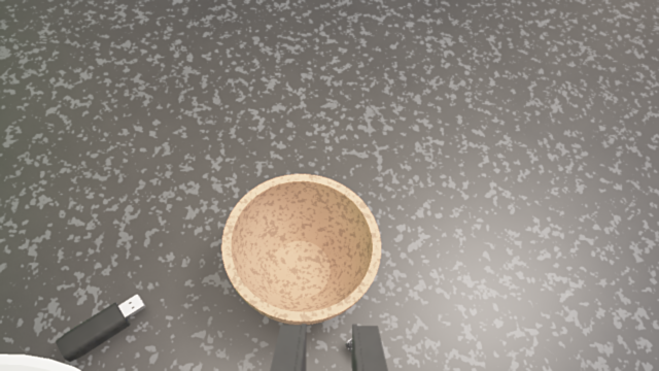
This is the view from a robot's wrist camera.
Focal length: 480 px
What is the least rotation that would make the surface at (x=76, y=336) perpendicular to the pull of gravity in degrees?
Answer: 1°
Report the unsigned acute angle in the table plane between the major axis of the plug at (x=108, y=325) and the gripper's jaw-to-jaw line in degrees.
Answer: 38°
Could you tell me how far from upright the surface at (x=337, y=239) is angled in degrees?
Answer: 37°
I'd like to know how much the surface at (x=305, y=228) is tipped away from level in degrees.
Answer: 50°
